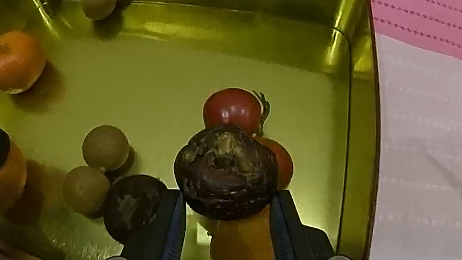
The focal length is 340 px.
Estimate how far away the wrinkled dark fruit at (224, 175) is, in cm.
11.7
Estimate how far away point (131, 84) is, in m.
0.199
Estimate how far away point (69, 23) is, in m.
0.227
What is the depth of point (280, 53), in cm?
20.6
